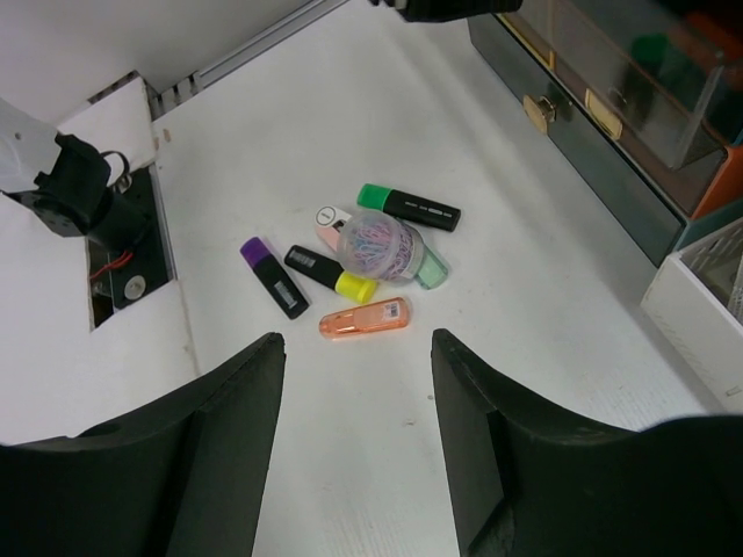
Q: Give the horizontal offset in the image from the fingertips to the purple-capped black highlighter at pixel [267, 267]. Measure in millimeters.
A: Left: 101 millimeters.
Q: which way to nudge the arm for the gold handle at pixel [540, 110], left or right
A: Right.
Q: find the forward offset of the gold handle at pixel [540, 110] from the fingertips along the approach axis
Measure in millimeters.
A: 280 millimeters.
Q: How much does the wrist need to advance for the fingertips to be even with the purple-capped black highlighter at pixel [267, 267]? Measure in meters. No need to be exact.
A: 0.23 meters.
